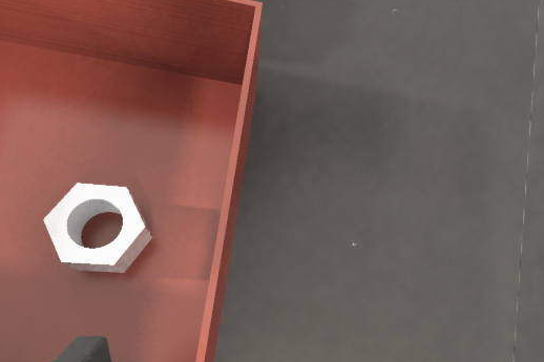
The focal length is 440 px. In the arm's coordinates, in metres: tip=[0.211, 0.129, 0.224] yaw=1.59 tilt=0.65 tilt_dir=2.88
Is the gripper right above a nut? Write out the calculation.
Nut: at (81, 212)
Where the gripper would land if it went straight down: (282, 357)
Gap right in the picture ≈ -0.100 m
Gap up in the picture ≈ 0.070 m
Picture right, in the arm's axes = (cos(yaw), sin(yaw)) = (cos(1.59), sin(1.59)) = (-0.019, 1.000)
Picture up, in the arm's axes = (-sin(yaw), cos(yaw)) = (-1.000, -0.019)
Move = gap right · picture right + gap up · picture up = -0.100 · (-0.019, 1.000) + 0.070 · (-1.000, -0.019) = (-0.068, -0.101) m
New position = tip + move = (0.211, 0.129) + (-0.068, -0.101) = (0.143, 0.028) m
Distance to move = √((-0.068)² + (-0.101)²) = 0.122 m
Lined up (within 0.02 m)? 0.122 ≥ 0.02, so no
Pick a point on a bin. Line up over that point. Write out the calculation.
Bin: at (18, 139)
Where the gripper would land if it went straight down: (282, 357)
Gap right in the picture ≈ -0.140 m
Gap up in the picture ≈ 0.113 m
Picture right, in the arm's axes = (cos(yaw), sin(yaw)) = (cos(1.59), sin(1.59)) = (-0.019, 1.000)
Picture up, in the arm's axes = (-sin(yaw), cos(yaw)) = (-1.000, -0.019)
Move = gap right · picture right + gap up · picture up = -0.140 · (-0.019, 1.000) + 0.113 · (-1.000, -0.019) = (-0.110, -0.142) m
New position = tip + move = (0.211, 0.129) + (-0.110, -0.142) = (0.101, -0.013) m
Distance to move = √((-0.110)² + (-0.142)²) = 0.180 m
Lined up already (within 0.02 m)? 0.180 ≥ 0.02, so no
